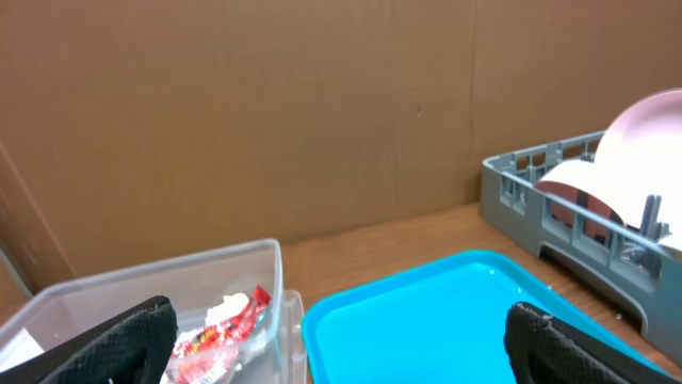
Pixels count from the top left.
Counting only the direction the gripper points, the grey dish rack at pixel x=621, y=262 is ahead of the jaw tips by 23.4 centimeters.
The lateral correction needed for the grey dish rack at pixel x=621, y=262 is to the right.
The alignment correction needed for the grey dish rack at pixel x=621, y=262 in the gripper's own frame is 30.7 centimeters right and 16.2 centimeters down.
